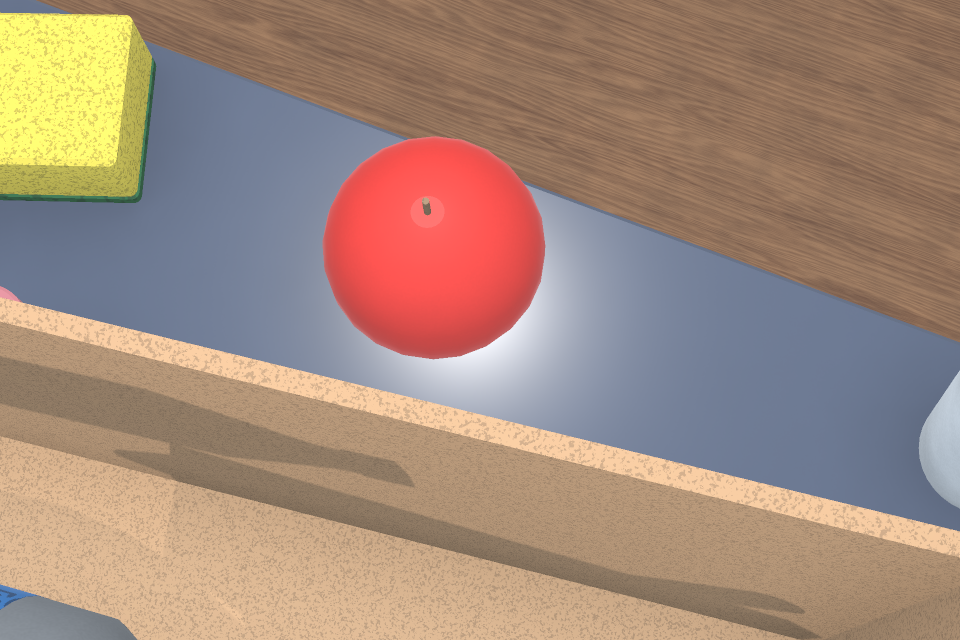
Measured from the camera, the point at <437, 393> is 55.3 centimetres away.
Measured from the camera, the point at <177, 587> is 53.2 centimetres away.
Measured from the camera, the point at <634, 140> is 158.3 centimetres away.
Measured from the camera, the point at <152, 32> is 163.9 centimetres away.
Measured from the camera, the point at <477, 502> is 40.9 centimetres away.
Measured from the camera, the point at <543, 331> is 55.9 centimetres away.
In this image, the depth of the point at <917, 189> is roughly 155.6 centimetres.
The actual distance between the point at <634, 140> and the point at <177, 587> is close to 112.6 centimetres.
